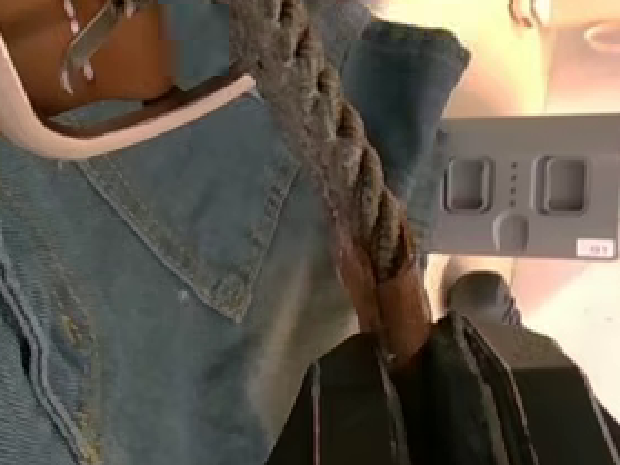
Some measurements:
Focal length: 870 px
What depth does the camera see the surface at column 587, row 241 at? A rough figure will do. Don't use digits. Fifty centimetres
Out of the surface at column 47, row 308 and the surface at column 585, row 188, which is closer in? The surface at column 47, row 308
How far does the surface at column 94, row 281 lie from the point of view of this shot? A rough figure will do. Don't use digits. Twenty-six centimetres
